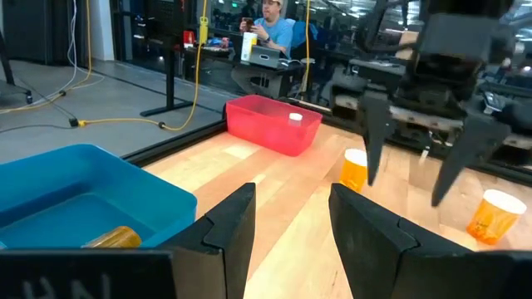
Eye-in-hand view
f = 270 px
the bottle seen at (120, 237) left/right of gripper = Left.
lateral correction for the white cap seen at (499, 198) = Right.
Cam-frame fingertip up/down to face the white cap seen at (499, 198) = Down.
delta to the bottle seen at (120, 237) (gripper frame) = Left by 138 mm, down by 93 mm, forward by 94 mm.
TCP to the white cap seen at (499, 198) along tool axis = 236 mm.
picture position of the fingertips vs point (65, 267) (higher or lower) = Higher.
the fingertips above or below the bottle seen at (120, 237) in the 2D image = Above.
